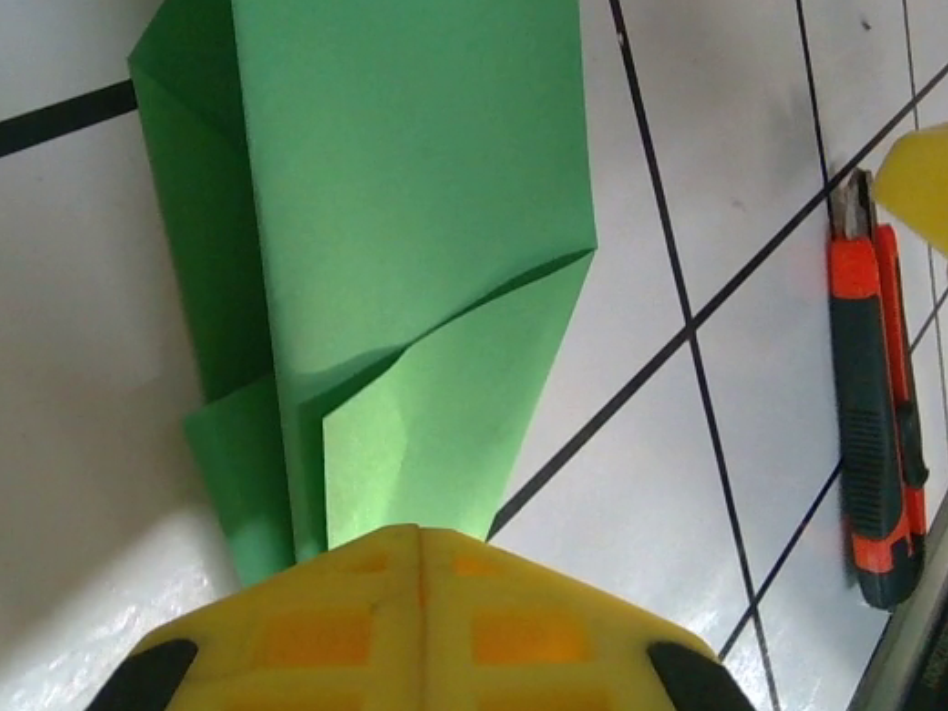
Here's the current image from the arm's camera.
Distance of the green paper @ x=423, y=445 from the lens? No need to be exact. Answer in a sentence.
Relative to the camera, the green paper @ x=423, y=445 sits at a depth of 12 centimetres.
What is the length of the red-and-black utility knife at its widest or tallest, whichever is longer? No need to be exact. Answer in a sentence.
Along its longest axis, the red-and-black utility knife measures 16 centimetres.
